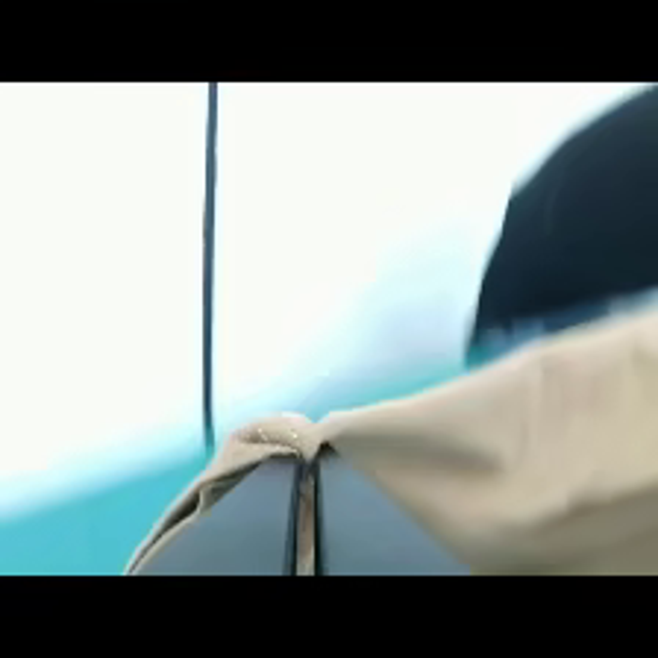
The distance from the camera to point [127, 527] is 976 mm.
